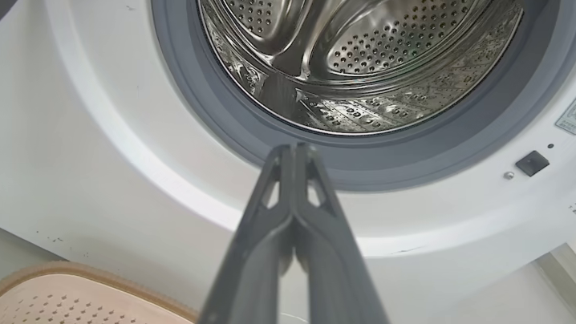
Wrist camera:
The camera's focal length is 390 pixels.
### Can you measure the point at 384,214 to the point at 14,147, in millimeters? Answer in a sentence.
A straight line from the point at 384,214 to the point at 14,147 would be 390 mm long.

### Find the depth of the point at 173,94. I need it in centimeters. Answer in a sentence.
From the lens, the point at 173,94 is about 37.0 cm away.

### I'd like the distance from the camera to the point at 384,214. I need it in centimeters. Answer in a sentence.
The camera sees the point at 384,214 at a depth of 43.1 cm.

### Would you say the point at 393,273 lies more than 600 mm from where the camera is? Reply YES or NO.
NO

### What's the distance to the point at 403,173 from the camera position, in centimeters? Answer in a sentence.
The point at 403,173 sits 39.1 cm from the camera.

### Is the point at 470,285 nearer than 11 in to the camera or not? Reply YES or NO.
NO

